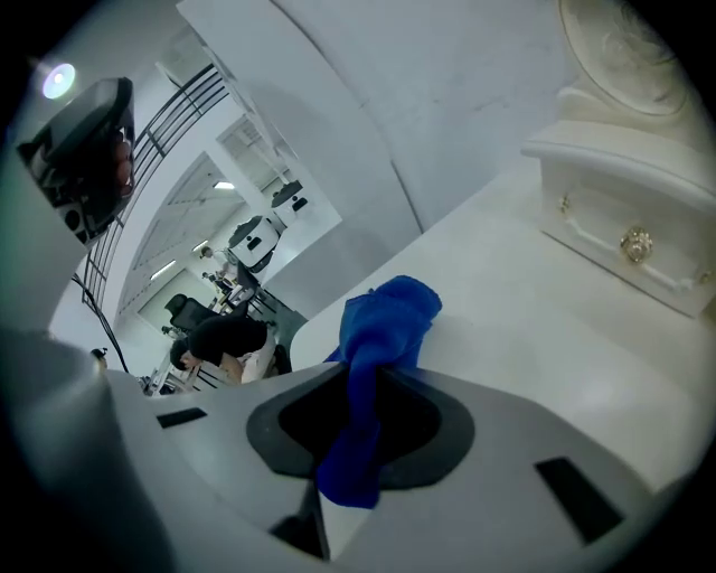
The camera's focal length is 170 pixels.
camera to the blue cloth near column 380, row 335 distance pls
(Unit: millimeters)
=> 98 millimeters.
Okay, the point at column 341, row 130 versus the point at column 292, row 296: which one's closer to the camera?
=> That would be the point at column 341, row 130.
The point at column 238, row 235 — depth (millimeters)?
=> 1594 millimeters.
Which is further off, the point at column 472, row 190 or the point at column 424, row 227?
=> My answer is the point at column 424, row 227.
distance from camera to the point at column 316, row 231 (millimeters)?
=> Estimated at 640 millimeters.
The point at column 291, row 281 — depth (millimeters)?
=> About 574 millimeters from the camera.
